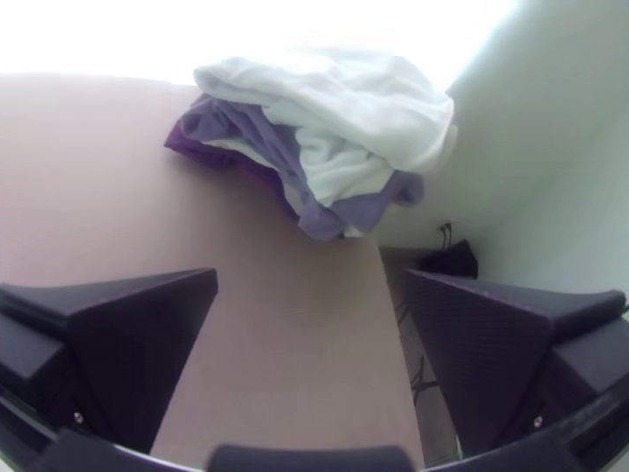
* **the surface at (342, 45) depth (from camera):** 32.5 cm
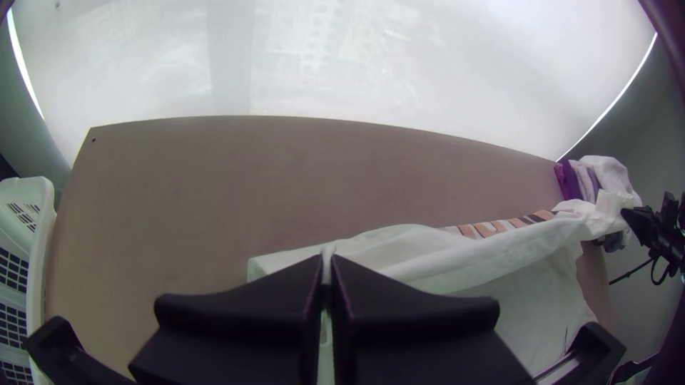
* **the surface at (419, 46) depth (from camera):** 39.4 cm
